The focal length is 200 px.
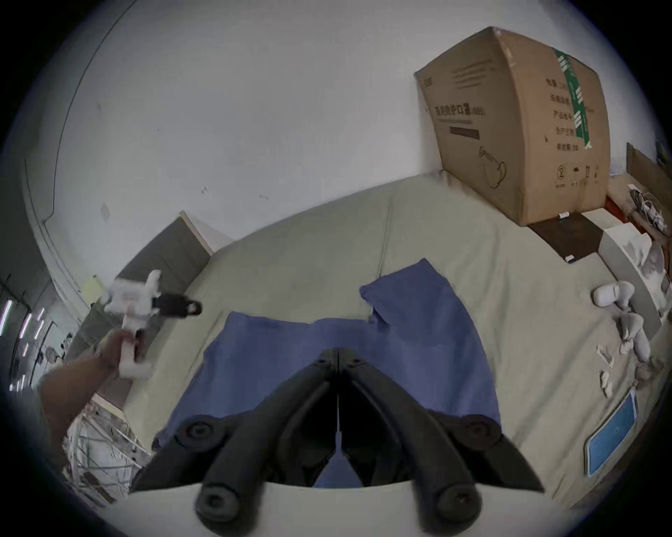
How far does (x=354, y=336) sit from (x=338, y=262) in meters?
0.247

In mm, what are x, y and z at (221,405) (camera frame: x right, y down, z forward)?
(-239, 285, 306)

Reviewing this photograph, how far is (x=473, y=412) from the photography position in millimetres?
169

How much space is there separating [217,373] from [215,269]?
2.358 ft

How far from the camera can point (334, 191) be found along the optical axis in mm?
966

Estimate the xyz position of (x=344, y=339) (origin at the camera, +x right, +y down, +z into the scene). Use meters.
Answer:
(0.015, 0.127, 0.339)

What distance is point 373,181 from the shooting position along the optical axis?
0.919 meters

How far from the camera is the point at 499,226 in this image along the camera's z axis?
394mm

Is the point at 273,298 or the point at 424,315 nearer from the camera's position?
the point at 424,315

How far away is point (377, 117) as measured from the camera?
718 mm

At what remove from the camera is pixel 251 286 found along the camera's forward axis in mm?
625

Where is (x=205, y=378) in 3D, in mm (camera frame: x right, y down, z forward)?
(-323, 273, 376)

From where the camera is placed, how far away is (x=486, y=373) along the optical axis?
19.9 cm

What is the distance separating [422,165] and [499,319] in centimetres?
85.5

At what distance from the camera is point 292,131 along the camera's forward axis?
30.60 inches

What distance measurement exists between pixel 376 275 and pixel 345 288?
0.249ft

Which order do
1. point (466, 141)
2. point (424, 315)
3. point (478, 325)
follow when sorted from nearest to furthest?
1. point (478, 325)
2. point (424, 315)
3. point (466, 141)

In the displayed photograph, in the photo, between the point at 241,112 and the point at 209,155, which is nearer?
the point at 241,112

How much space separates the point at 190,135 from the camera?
742 millimetres

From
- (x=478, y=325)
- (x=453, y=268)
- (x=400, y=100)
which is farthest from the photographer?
(x=400, y=100)

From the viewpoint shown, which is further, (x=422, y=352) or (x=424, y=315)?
(x=424, y=315)

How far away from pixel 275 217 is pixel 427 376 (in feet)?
3.496

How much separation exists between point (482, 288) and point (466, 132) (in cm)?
54.6
